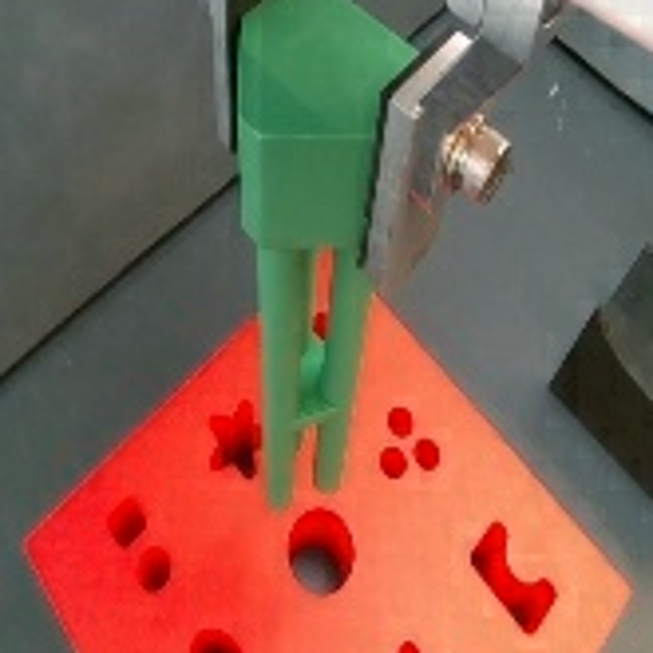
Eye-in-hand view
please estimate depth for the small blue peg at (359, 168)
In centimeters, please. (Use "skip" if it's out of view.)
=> skip
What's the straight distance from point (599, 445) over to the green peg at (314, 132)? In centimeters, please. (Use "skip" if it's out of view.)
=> Around 36.1 cm
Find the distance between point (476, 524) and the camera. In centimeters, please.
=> Around 34.4 cm
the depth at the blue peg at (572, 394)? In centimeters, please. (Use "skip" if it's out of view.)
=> skip
